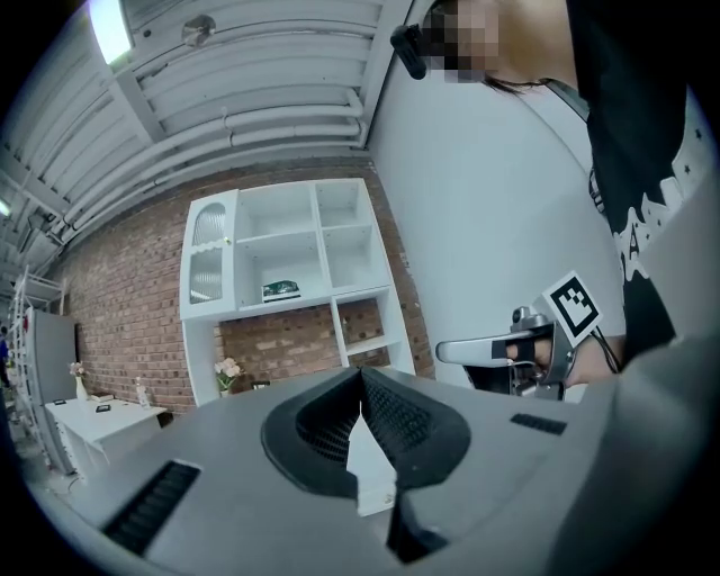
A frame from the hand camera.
1. Tell me which of the spot at pixel (423, 243) and the spot at pixel (315, 205) is more distant from the lens.
The spot at pixel (423, 243)
2. please estimate depth for the spot at pixel (501, 317)
593 mm
3. For the spot at pixel (320, 277) and the spot at pixel (399, 347), which is farther from the camera?
The spot at pixel (320, 277)
